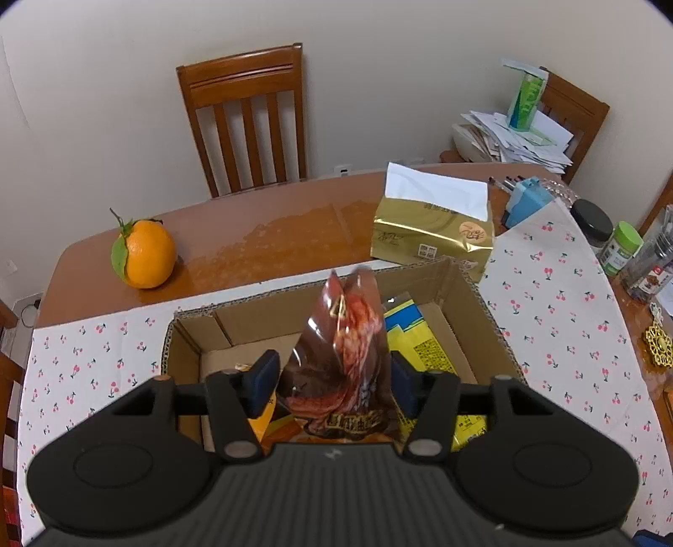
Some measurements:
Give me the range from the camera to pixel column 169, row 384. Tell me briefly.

8.3 cm.

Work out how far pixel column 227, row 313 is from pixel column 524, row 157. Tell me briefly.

Around 95.4 cm.

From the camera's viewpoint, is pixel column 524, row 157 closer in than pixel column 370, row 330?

no

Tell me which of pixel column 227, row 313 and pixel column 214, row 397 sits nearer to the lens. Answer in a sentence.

I'd say pixel column 214, row 397.

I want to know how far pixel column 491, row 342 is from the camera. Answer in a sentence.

I'd say 22.5 cm.

